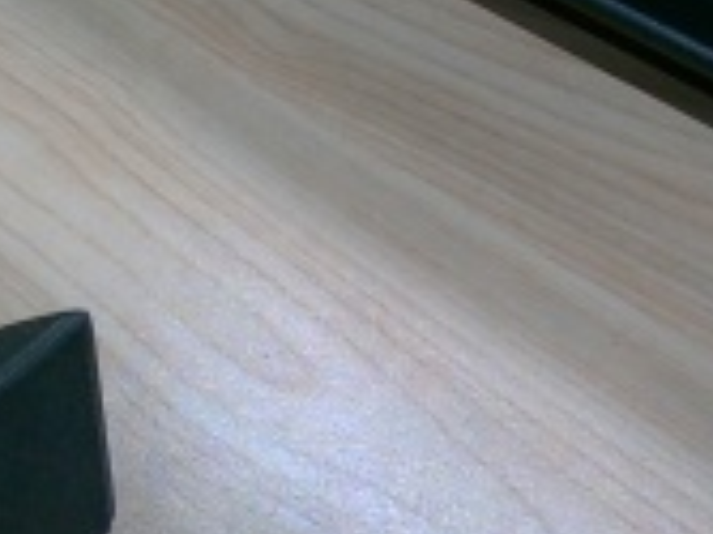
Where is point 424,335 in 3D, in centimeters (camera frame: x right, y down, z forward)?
(1.5, 1.5, 20.2)

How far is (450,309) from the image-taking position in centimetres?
20.7

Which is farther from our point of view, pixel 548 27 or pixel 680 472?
pixel 548 27

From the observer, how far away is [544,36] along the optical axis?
0.904ft

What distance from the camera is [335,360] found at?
0.197 m

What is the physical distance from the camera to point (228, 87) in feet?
0.827

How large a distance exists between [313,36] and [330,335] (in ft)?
0.347

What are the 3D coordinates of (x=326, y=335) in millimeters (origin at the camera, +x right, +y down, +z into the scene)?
(-6, 15, 201)

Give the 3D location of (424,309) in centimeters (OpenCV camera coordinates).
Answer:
(1.6, 1.0, 20.7)

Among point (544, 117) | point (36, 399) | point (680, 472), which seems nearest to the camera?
point (36, 399)

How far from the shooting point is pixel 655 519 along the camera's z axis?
0.575 feet

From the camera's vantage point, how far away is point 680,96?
0.854 ft

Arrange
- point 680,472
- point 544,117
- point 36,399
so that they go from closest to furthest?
point 36,399 → point 680,472 → point 544,117

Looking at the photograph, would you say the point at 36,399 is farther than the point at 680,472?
No

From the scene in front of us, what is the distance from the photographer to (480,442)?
0.185m

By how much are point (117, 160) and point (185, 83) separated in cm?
3.2

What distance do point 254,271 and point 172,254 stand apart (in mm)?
19

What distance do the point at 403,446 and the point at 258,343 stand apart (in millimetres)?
38

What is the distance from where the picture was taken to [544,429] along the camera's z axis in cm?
18.8

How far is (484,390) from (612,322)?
37 mm

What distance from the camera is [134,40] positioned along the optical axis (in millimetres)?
263

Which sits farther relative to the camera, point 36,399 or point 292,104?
point 292,104

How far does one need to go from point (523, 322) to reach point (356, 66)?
95mm
